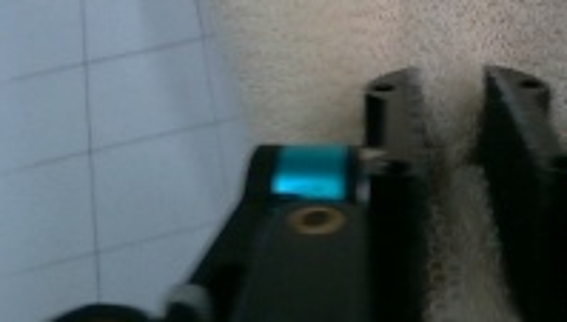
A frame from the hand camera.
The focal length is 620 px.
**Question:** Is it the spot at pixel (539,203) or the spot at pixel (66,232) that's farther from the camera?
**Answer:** That's the spot at pixel (66,232).

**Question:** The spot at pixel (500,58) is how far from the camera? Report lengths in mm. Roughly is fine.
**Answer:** Maybe 114 millimetres.

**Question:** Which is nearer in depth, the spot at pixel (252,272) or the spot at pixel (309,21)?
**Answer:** Looks like the spot at pixel (252,272).

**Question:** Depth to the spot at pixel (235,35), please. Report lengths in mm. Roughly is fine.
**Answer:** The camera is 116 millimetres from the spot at pixel (235,35).

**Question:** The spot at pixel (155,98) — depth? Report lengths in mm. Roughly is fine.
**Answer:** About 124 millimetres.

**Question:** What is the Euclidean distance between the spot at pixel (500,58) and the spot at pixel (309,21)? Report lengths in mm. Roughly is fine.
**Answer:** My estimate is 38 millimetres.

